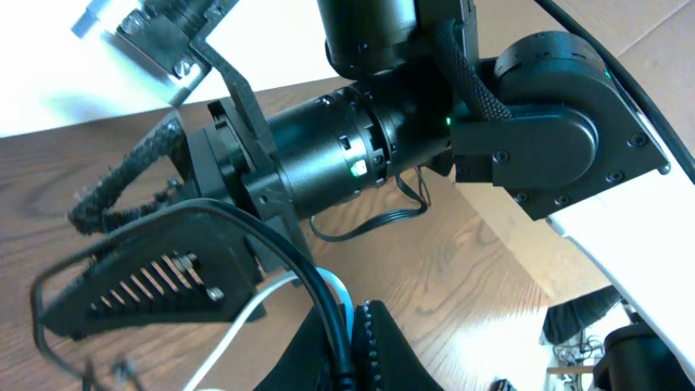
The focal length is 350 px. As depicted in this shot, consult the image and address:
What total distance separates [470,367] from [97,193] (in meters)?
0.662

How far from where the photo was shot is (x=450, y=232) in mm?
838

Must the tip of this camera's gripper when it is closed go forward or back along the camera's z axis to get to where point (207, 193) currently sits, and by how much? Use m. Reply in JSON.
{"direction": "forward", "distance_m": 0.039}

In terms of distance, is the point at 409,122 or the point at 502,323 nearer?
the point at 409,122

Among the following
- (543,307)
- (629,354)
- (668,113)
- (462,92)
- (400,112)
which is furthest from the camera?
(543,307)

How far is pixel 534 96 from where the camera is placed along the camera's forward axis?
14.2 centimetres

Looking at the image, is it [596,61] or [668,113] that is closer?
[596,61]

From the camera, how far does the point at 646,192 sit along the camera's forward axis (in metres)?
0.157

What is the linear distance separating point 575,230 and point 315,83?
2.540ft

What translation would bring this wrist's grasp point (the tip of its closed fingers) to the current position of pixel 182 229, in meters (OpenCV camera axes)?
(-0.057, -0.022, 0.027)

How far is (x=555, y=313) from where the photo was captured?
191.4 centimetres

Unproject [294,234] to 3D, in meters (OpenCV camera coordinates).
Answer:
(-0.023, 0.016, 0.148)

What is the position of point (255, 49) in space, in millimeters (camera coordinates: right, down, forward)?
(-167, -260, 622)

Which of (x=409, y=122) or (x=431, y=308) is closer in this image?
(x=409, y=122)

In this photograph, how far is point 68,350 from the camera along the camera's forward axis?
36.3cm

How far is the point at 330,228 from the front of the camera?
0.643m

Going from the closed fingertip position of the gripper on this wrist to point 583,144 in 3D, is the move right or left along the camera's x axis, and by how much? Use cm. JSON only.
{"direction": "right", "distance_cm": 9.3}

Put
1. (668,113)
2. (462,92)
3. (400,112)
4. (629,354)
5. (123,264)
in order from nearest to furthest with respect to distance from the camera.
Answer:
(123,264) → (462,92) → (400,112) → (629,354) → (668,113)

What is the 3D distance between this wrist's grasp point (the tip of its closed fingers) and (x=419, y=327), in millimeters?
587

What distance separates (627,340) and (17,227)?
24.17 inches

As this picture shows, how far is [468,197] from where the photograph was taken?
965 millimetres

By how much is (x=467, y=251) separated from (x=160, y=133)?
0.769m

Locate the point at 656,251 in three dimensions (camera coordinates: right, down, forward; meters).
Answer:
(0.152, 0.027, 0.173)

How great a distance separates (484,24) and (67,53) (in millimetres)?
759

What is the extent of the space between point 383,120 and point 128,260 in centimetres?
12.2

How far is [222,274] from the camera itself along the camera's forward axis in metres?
0.138

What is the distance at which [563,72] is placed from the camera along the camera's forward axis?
13.5cm
